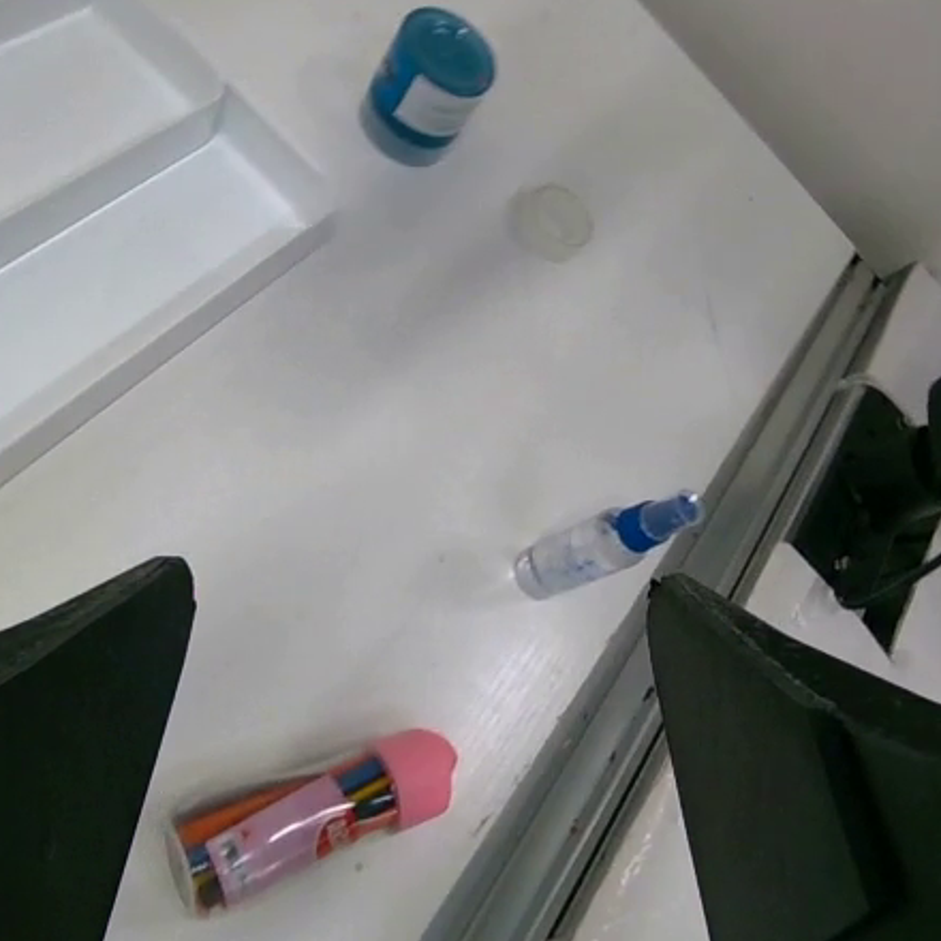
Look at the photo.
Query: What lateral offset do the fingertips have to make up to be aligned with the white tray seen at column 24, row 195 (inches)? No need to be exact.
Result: left by 8 in
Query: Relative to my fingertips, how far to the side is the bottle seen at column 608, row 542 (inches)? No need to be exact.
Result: right by 3 in
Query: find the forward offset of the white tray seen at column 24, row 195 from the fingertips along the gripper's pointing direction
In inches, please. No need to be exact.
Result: 12 in
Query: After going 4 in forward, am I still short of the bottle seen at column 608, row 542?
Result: yes
